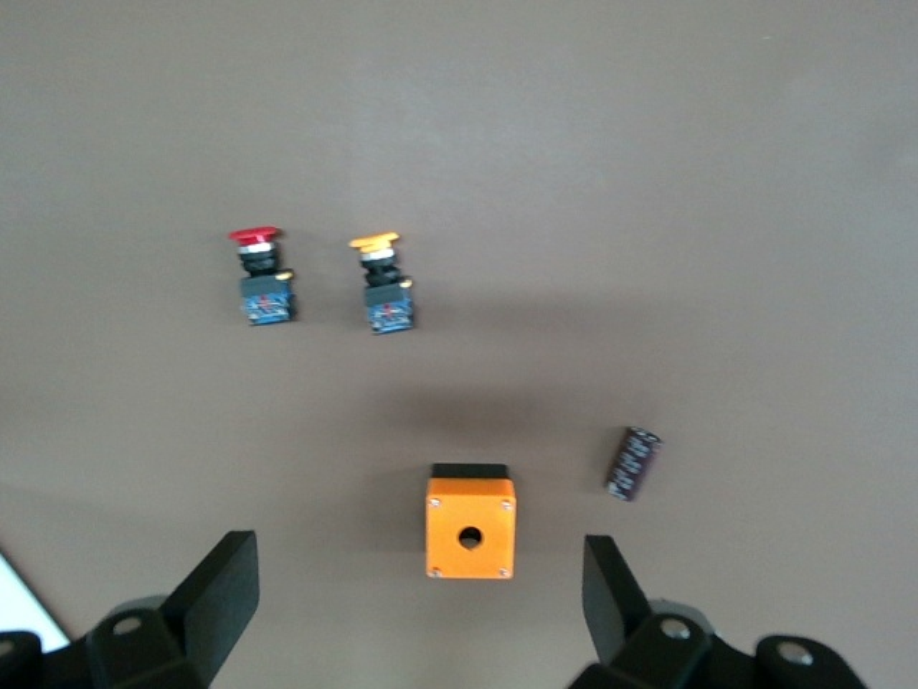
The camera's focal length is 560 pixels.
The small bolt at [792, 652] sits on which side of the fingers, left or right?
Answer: right
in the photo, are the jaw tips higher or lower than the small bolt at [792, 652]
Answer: higher
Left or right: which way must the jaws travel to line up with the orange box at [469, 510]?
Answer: right
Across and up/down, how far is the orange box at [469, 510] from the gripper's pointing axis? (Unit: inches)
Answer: right: 0.8 in / down: 4.3 in
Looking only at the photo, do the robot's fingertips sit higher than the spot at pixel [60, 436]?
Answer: no
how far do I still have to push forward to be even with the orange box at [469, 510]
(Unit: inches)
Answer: approx. 11.3 in
